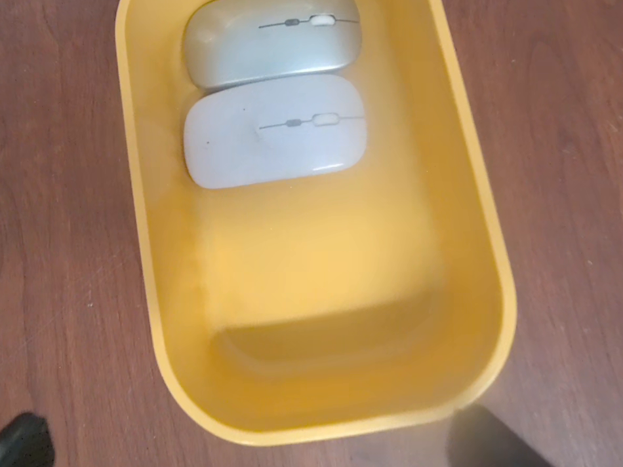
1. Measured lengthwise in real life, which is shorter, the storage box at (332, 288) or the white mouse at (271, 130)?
the white mouse
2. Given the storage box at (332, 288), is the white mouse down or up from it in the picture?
up
